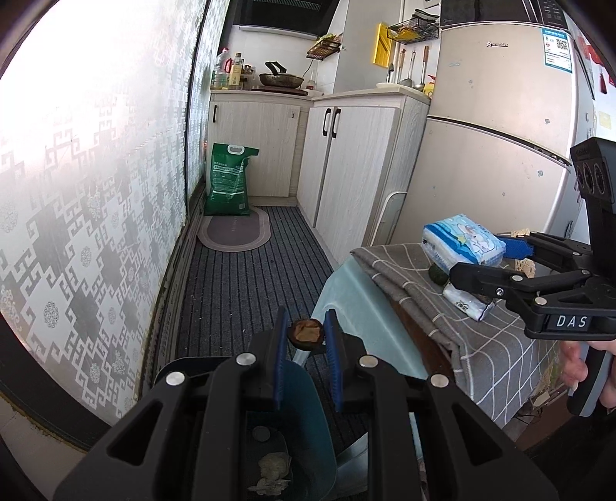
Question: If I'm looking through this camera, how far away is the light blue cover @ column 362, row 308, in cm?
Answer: about 24.5 cm

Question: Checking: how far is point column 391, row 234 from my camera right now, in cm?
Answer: about 69.4 cm

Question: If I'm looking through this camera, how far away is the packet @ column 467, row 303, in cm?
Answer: about 19.6 cm

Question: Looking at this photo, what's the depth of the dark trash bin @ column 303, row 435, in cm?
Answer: about 32.6 cm

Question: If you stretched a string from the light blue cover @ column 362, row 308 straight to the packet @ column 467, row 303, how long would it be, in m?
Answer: about 0.115 m

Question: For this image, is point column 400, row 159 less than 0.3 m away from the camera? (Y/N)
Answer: N

